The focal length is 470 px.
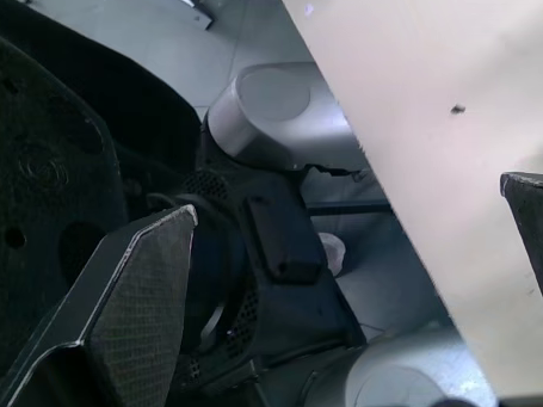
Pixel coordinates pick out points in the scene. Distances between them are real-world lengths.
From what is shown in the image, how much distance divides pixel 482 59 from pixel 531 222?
2.50 inches

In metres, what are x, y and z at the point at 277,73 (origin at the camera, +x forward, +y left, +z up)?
(0.382, -0.005, 0.108)

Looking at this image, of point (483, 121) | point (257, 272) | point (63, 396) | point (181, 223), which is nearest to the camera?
point (63, 396)

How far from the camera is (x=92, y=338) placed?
6.5cm

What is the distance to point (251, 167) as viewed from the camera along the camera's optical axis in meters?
0.375

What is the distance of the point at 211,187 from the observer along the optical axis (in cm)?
32.6

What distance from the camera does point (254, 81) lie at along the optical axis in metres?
0.372

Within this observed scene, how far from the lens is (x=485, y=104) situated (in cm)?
12.8

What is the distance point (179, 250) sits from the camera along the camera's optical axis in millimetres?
98

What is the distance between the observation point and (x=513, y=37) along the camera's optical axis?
125 millimetres

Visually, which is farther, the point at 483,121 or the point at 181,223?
the point at 483,121

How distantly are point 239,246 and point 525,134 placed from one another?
0.679ft

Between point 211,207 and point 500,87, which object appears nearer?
point 500,87

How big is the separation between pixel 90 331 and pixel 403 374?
23.8cm

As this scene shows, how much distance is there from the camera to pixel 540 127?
4.53 inches

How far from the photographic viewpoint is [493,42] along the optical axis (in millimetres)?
129

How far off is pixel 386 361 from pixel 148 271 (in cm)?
23.2

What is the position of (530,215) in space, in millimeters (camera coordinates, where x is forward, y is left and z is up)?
(89, -52, -3)

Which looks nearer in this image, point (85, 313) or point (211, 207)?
point (85, 313)

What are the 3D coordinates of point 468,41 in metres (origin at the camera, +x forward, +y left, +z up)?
(0.135, -0.060, 0.050)

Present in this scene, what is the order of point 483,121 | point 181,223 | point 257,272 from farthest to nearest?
point 257,272, point 483,121, point 181,223

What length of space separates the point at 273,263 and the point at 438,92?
18.6 centimetres
